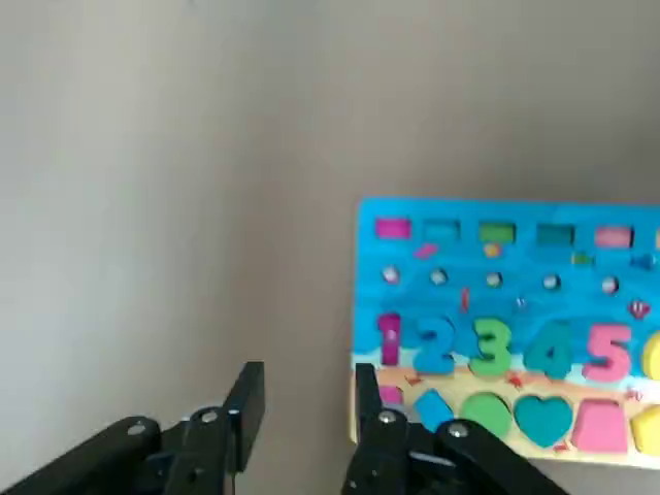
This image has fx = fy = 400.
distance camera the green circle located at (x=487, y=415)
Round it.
The range from the camera to the green circle located at (x=487, y=415) is 28 centimetres.
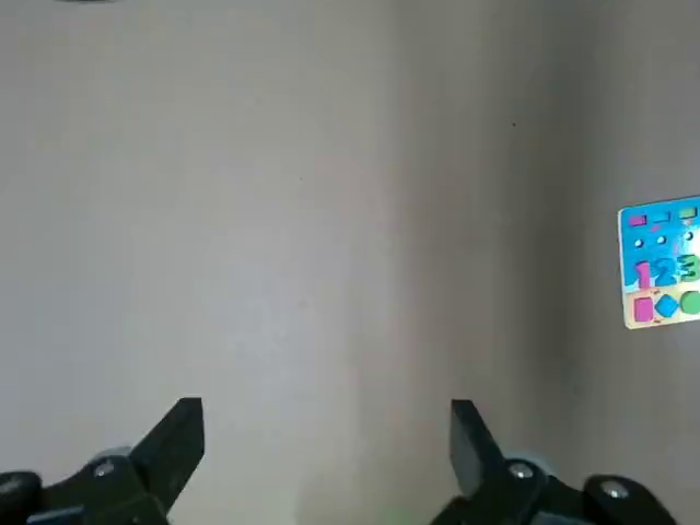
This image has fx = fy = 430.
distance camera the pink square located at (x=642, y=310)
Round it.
The range from the camera to the pink square located at (x=642, y=310) is 61 centimetres.
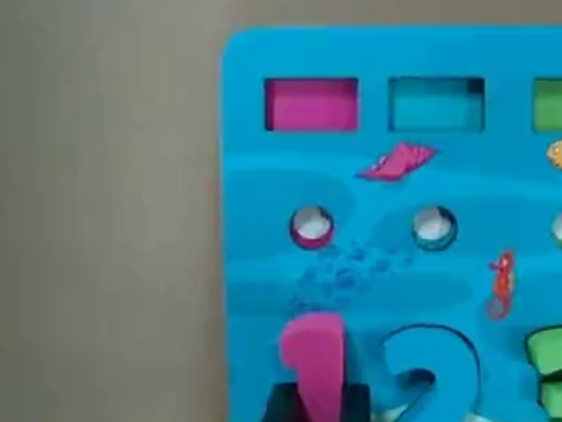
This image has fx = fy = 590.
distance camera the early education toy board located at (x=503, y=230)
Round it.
The range from the camera to the early education toy board located at (x=503, y=230) is 15 centimetres.
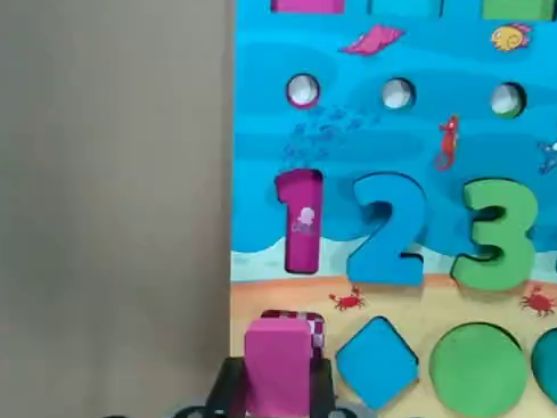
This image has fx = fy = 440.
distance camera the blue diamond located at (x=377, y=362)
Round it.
The range from the camera to the blue diamond located at (x=377, y=362) is 16 centimetres.
